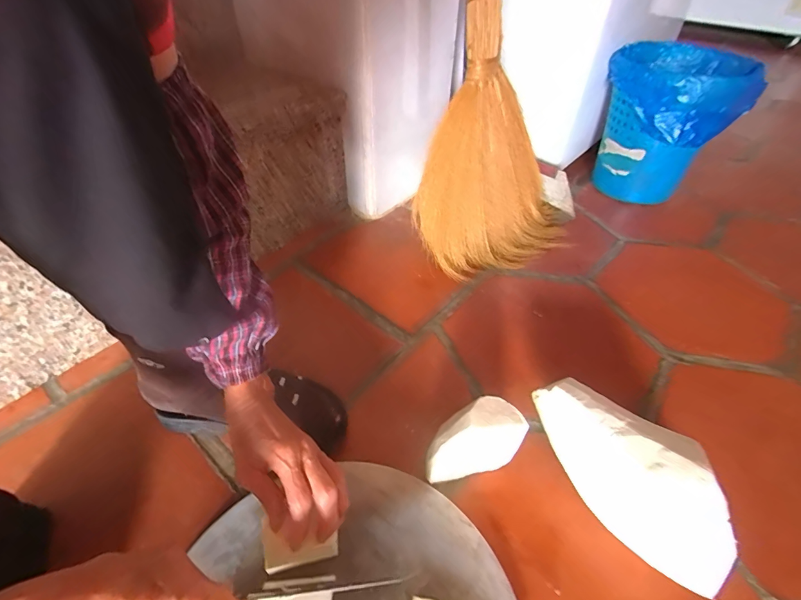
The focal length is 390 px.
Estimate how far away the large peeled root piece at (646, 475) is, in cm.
36.6
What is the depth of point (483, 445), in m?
0.38
